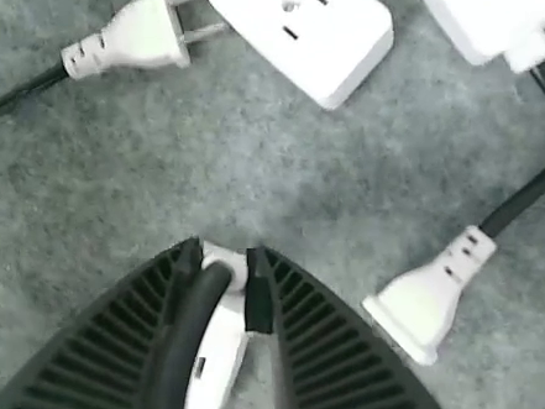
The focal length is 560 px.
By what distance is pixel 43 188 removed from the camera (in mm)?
188

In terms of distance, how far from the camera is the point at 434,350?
0.16 meters

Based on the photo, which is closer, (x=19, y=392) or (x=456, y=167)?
(x=19, y=392)

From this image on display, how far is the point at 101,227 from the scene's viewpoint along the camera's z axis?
0.611 ft

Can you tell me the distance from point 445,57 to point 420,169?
35mm

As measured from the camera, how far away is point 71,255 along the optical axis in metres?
0.19

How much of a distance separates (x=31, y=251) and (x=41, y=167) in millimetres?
29

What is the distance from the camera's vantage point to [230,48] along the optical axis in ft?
0.58

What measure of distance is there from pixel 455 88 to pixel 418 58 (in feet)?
0.05

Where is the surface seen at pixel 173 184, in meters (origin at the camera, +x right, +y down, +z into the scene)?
(-0.032, -0.006, 0.182)

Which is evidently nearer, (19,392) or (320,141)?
(19,392)

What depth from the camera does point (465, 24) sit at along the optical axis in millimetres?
147

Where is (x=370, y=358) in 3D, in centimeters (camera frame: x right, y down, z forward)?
(1.6, 2.5, 9.4)

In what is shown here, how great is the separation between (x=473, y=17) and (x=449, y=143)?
38 mm

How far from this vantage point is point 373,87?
170 mm

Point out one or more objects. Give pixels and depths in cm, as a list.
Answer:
- white plastic outlet block (303, 15): 15.0 cm
- white plug (214, 360): 17.1 cm

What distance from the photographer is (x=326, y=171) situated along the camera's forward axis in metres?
0.17

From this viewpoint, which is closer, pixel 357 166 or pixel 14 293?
pixel 357 166
